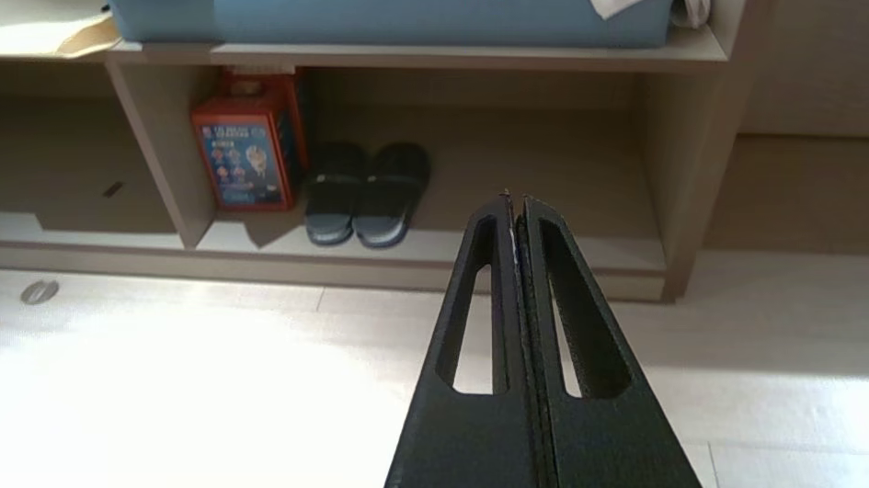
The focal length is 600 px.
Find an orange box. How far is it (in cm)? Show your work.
Location: (245, 137)
Endpoints: (237, 97), (260, 209)
Apparent span = √((260 - 237)² + (209 - 97)²) = 114 px
Physical span ≈ 19.8 cm
Distance = focal length × physical span / apparent span = 600 × 19.8 / 114 = 104.2 cm
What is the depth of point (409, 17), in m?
0.74
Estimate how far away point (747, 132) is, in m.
1.34
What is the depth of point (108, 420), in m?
0.86
